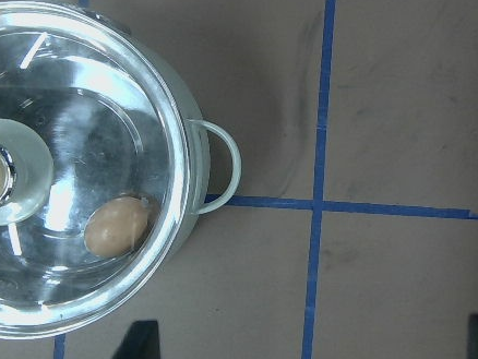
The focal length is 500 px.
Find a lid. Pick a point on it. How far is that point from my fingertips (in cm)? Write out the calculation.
Where the fingertips would meet: at (310, 328), depth: about 16.0 cm
Lid: at (52, 133), depth: about 43.1 cm
Ahead = object depth - fingertip depth = 43.1 - 16.0 = 27.1 cm
Right of the fingertips: about -20.2 cm
Down from the fingertips: about -6.4 cm
Total distance = sqrt(ahead^2 + right^2 + down^2) = sqrt(27.1^2 + (-20.2)^2 + (-6.4)^2) = 34.4 cm
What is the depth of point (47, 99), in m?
0.426
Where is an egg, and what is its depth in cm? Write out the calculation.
Position in the image: (115, 229)
Opposite edges: (100, 255), (134, 198)
Size in the image = sqrt((134 - 100)^2 + (255 - 198)^2) = 66 px
Physical size: about 5.3 cm
Distance from the camera = focal length * physical size / size in the image = 500 * 5.3 / 66 = 40.2 cm
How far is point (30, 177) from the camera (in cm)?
32.2
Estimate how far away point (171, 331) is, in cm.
49.6
